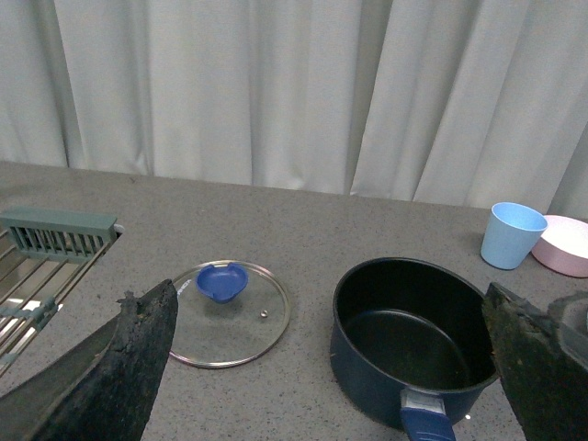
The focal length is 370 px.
Quick check: how far is the spot at (x=254, y=244) from the spot at (x=281, y=141) (millimeters)?
225
Find the distance between the spot at (x=393, y=130) and the camera. (in millimeters)
642
Of the spot at (x=147, y=99) and the spot at (x=249, y=364), which has the smaller depth?
spot at (x=249, y=364)
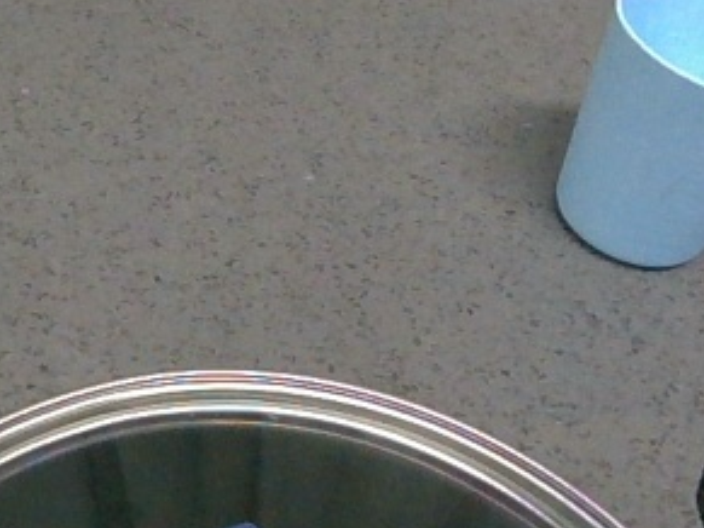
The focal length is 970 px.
Quick check: how far is the spot at (x=117, y=468) from the spot at (x=371, y=478) (millimeters)?
45
Find the distance between the spot at (x=562, y=345) and the camera. (in millimeters)
332
Of the spot at (x=117, y=468) and the spot at (x=598, y=347), which has the smaller depth?
spot at (x=117, y=468)
